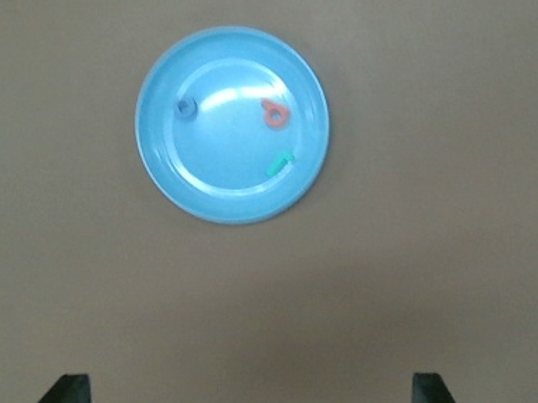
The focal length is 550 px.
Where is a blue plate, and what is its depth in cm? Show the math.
Position in the image: (232, 127)
Endpoints: (232, 27), (232, 222)
Size in pixels = 222 - 27 = 195 px
Actual size: about 20.0 cm
Distance from the camera = focal length * actual size / size in pixels = 550 * 20.0 / 195 = 56.4 cm
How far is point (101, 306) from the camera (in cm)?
59.6
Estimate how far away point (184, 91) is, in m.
0.570
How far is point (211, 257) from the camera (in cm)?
58.9
